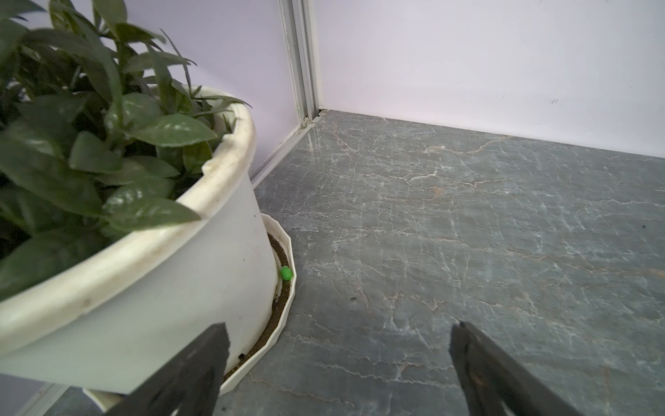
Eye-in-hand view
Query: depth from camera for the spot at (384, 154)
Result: 13.4 in
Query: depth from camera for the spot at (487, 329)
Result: 7.0 in
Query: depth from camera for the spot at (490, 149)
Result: 13.0 in
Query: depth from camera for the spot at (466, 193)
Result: 10.9 in
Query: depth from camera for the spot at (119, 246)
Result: 2.8 in
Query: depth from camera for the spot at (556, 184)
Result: 10.9 in
